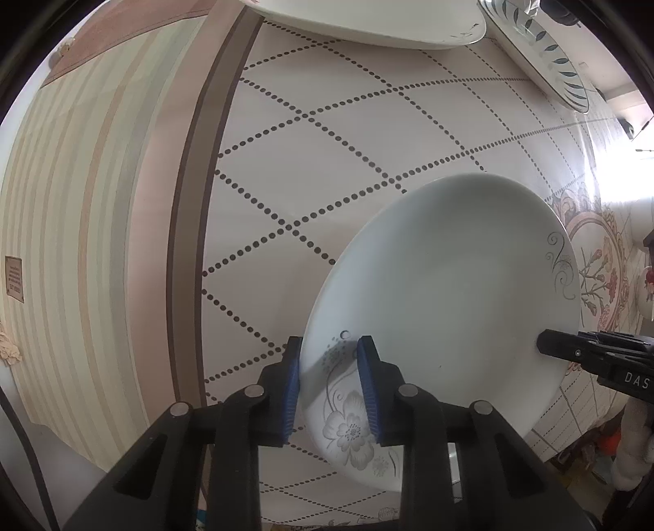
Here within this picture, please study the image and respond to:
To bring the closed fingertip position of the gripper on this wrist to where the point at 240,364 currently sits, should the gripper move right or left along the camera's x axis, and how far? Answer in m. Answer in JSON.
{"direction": "left", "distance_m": 0.046}

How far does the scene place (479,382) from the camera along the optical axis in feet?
0.456

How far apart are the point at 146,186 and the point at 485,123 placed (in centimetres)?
21.1

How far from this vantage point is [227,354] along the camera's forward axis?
0.118 metres

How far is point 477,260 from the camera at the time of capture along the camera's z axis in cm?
12.3

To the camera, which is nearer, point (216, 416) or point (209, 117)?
point (216, 416)

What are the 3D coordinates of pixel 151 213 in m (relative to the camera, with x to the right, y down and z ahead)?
(-0.095, -0.035, 0.107)

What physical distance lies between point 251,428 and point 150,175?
0.133 m

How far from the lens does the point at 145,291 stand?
4.35 inches

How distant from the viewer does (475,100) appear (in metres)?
0.116

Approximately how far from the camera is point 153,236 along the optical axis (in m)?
0.108

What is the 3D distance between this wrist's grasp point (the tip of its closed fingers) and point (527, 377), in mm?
157

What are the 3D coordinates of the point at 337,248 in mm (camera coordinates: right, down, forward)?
(4, -14, 118)

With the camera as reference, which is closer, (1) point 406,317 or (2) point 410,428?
(2) point 410,428

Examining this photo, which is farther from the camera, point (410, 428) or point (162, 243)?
point (162, 243)

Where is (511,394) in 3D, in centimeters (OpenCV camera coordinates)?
(13.7, 8.8, 13.5)

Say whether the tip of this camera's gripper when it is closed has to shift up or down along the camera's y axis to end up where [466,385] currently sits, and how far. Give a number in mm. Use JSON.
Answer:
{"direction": "down", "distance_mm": 38}

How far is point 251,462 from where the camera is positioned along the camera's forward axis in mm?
47

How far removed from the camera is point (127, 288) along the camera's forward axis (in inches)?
4.30

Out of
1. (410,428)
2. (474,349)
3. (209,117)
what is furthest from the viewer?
(474,349)

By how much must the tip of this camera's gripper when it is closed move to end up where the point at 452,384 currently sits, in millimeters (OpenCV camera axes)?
(80, 35, 7)

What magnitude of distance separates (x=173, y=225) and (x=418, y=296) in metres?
0.132

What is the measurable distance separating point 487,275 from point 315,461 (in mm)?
158

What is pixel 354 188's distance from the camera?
0.116m

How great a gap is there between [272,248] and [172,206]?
60mm

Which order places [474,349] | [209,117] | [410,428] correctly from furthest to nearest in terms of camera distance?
1. [474,349]
2. [209,117]
3. [410,428]

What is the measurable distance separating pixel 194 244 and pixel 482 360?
18.7 cm
